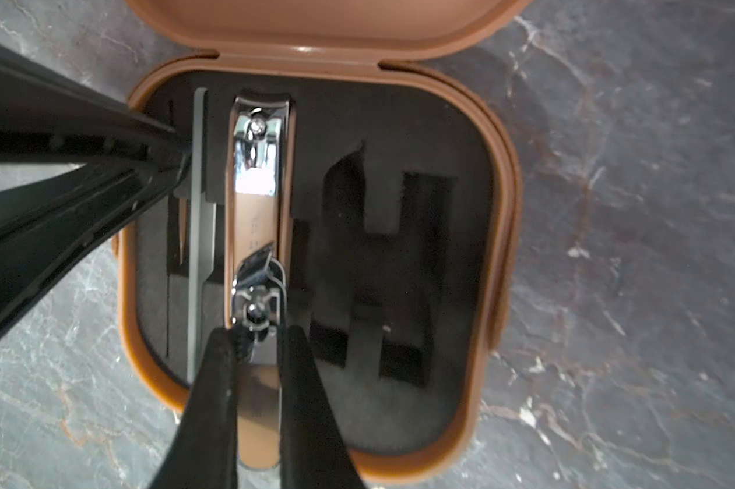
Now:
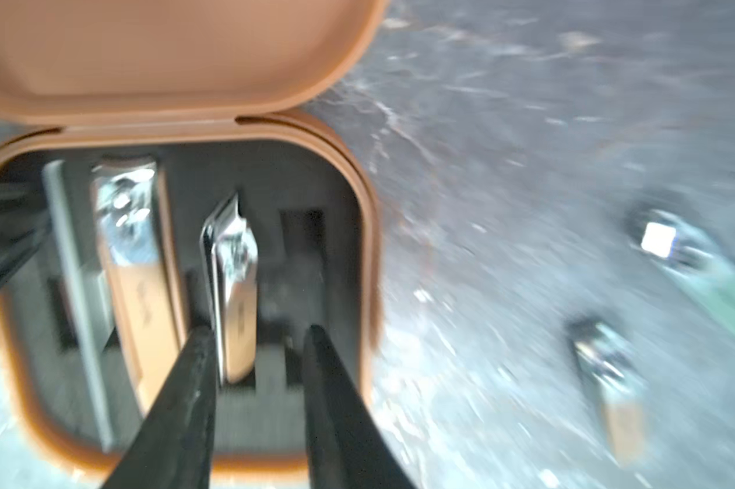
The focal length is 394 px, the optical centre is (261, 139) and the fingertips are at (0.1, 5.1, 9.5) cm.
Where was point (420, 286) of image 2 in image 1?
[575, 241]
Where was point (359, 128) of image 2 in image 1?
[493, 46]
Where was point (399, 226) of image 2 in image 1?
[544, 161]
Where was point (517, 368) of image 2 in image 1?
[727, 372]
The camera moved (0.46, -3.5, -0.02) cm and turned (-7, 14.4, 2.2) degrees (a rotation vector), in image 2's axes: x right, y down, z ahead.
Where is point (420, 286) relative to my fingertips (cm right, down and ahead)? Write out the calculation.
In image 1: (575, 241)
Lens distortion: small
With the camera's turn undone = (575, 241) rotated by (7, -14.4, -2.2) degrees = (436, 172)
Parallax in y = 172 − 286 = -114 px
Pixels from centre = 172 − 139 = 33 px
Depth = (focal length × move down − pixels from centre × move ahead) ÷ parallax = (394 × (-3.5) − 33 × (-0.02)) ÷ (-114) = (-1379 − (-0.66)) ÷ (-114) = -1378.34 ÷ (-114) = 12.1 cm
Right of the camera ≈ 4.9 cm
Down from the camera ≈ 4.2 cm
Offset = (right, down, depth) − fingertips = (4.9, 4.2, 12.1) − (0.1, 5.1, 9.5) = (4.8, -0.9, 2.6) cm
Between the fingers? no
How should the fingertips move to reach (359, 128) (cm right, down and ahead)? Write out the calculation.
In image 1: (493, 46)
Lens distortion: small
With the camera's turn undone = (493, 46) rotated by (7, -14.4, -2.2) degrees = (376, -1)
Parallax in y = -1 − 128 = -129 px
Pixels from centre = -1 − 139 = -140 px
Depth = (focal length × move down − pixels from centre × move ahead) ÷ parallax = (394 × (-3.5) − (-140) × (-0.02)) ÷ (-129) = (-1379 − 2.8) ÷ (-129) = -1381.8 ÷ (-129) = 10.7 cm
Right of the camera = (x − centre x) × depth ÷ focal length = (359 − 261) × 10.7 ÷ 394 = 2.7 cm
Down from the camera = (y − centre y) × depth ÷ focal length = (128 − 139) × 10.7 ÷ 394 = -0.3 cm
Offset = (right, down, depth) − fingertips = (2.7, -0.3, 10.7) − (0.1, 5.1, 9.5) = (2.6, -5.4, 1.2) cm
Between the fingers? no
